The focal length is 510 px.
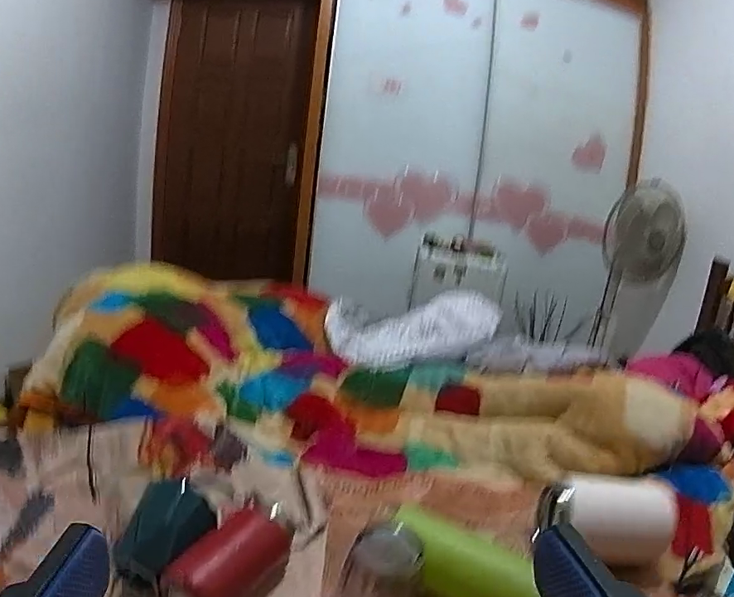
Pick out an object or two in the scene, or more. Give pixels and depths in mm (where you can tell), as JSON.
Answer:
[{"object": "patchwork blanket", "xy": [237, 365], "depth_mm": 945}, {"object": "red bottle", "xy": [230, 555], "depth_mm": 338}, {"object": "white bottle", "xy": [619, 513], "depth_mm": 403}, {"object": "green bottle", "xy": [475, 580], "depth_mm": 347}, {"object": "clear glass cup", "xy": [376, 592]}]

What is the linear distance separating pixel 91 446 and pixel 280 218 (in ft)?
7.422

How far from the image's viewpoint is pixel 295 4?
2.523 meters

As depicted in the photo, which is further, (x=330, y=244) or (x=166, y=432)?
(x=330, y=244)

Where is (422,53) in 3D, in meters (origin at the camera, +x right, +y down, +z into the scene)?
(0.262, -1.095, 2.076)

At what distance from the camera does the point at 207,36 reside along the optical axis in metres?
2.536

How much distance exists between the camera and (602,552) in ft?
1.316

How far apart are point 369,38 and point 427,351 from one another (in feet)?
5.320

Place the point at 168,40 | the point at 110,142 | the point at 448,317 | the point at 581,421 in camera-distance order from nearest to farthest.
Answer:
the point at 581,421
the point at 448,317
the point at 110,142
the point at 168,40

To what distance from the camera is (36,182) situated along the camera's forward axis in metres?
1.608

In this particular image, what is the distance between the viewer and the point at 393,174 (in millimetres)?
2205

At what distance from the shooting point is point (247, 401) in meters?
0.862

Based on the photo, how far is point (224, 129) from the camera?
105.27 inches

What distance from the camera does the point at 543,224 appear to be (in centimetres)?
225.9

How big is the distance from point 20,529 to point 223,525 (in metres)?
0.324

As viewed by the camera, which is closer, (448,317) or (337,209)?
(448,317)

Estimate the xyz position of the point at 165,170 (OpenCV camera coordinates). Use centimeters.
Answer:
(-112.5, -76.7, 270.2)

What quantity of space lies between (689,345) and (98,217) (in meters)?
2.556
